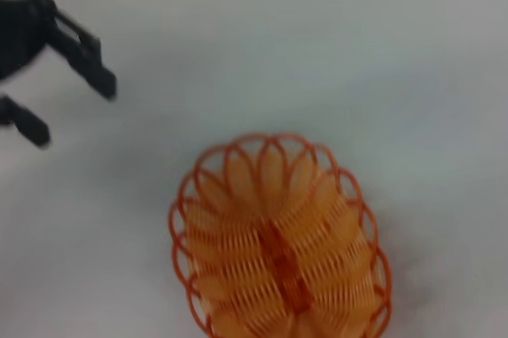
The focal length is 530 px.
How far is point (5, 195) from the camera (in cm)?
44.2
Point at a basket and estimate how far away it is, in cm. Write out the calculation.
Location: (286, 274)
Edge pixels: (186, 293), (375, 224)
Span in pixels = sqrt((375 - 186)^2 + (293 - 224)^2) = 201 px
Physical span ≈ 13.3 cm
Depth = focal length * physical span / span in pixels = 530 * 13.3 / 201 = 35.1 cm
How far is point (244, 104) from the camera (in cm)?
45.8
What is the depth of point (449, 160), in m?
0.39
